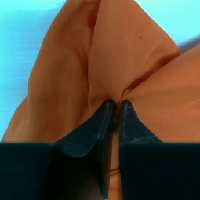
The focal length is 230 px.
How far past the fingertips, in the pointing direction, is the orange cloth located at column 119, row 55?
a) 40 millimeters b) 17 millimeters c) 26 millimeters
a
